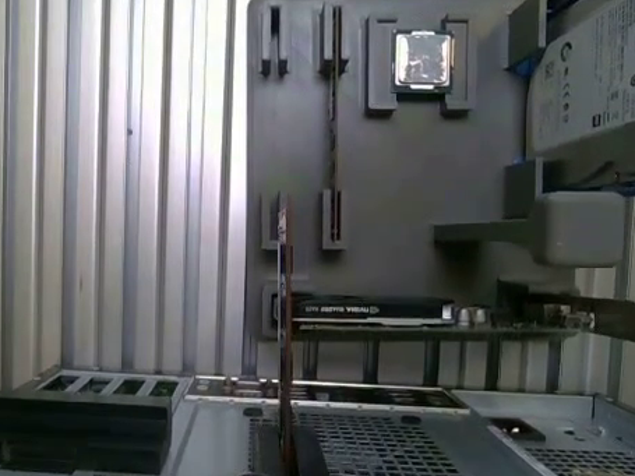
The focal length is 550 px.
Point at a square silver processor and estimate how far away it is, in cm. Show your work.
Location: (422, 64)
Endpoints: (421, 89), (424, 31)
Span in pixels = sqrt((424 - 421)^2 + (89 - 31)^2) = 58 px
Real span ≈ 3.4 cm
Distance from the camera = focal length * real span / span in pixels = 550 * 3.4 / 58 = 32.2 cm
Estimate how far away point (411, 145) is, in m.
0.34
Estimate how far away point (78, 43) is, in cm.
34.3
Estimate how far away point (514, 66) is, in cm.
32.9
